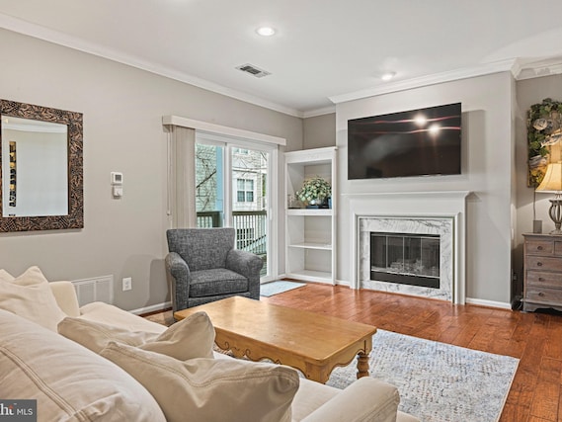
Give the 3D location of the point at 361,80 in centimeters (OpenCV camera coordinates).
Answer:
(96, -155, 457)

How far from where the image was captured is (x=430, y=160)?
4.43 metres

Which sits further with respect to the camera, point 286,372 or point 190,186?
point 190,186

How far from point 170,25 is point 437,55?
2.54 metres

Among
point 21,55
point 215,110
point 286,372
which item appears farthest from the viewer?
point 215,110

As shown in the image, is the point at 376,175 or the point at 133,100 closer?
the point at 133,100

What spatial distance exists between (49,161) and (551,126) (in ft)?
16.3

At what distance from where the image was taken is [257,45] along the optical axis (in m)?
3.58

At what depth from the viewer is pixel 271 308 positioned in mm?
2692

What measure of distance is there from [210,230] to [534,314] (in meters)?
3.42

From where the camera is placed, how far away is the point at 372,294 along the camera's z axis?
4.81 metres

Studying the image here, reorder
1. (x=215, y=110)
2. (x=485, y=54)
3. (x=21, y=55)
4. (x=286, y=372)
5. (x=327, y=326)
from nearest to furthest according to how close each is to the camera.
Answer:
1. (x=286, y=372)
2. (x=327, y=326)
3. (x=21, y=55)
4. (x=485, y=54)
5. (x=215, y=110)

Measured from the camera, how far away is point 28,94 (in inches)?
124

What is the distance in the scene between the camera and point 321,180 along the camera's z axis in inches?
223

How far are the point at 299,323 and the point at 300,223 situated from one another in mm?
3775

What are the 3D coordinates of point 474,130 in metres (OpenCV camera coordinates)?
(2.15, -0.89, 4.24)

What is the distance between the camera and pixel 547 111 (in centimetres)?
408

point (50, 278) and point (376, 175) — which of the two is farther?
point (376, 175)

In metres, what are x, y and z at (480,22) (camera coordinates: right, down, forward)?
(1.61, -1.53, 3.10)

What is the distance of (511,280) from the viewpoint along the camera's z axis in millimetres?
4044

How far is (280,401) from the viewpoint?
2.59ft

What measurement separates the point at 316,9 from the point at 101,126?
220cm

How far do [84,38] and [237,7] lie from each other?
4.91 feet
